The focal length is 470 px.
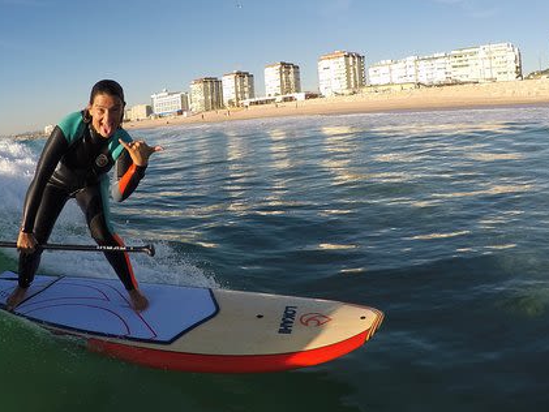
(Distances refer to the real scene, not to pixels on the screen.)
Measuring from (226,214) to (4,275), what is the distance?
5278 mm

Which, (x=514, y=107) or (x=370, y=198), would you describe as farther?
(x=514, y=107)

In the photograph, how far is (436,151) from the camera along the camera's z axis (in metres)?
16.5

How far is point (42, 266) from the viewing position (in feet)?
22.3

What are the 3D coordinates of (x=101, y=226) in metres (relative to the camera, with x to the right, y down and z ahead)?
(-1.81, 0.20, 4.82)

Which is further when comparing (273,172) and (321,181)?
(273,172)

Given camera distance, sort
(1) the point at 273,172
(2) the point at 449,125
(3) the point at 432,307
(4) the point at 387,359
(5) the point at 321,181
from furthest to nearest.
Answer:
(2) the point at 449,125 > (1) the point at 273,172 > (5) the point at 321,181 > (3) the point at 432,307 > (4) the point at 387,359

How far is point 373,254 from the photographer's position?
694 centimetres

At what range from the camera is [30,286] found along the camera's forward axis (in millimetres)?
5373

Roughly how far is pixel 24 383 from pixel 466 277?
483cm

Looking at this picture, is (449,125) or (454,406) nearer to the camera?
(454,406)

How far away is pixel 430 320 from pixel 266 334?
5.90 feet

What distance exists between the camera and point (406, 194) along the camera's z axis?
10.4 m

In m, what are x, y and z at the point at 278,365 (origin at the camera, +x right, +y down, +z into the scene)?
(0.02, 1.30, 3.99)

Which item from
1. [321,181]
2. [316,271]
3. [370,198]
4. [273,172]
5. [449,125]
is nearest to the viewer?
[316,271]

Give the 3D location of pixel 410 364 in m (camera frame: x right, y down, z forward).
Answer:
(1.14, 1.33, 4.17)

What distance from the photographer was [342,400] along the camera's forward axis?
3.77 meters

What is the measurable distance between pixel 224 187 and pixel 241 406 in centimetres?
1072

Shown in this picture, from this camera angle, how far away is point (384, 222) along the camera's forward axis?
28.1 ft

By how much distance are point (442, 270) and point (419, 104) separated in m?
49.5

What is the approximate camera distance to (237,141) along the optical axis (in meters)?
31.9

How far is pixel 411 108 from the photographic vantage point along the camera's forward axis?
49.3 meters

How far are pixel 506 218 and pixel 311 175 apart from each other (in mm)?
7004
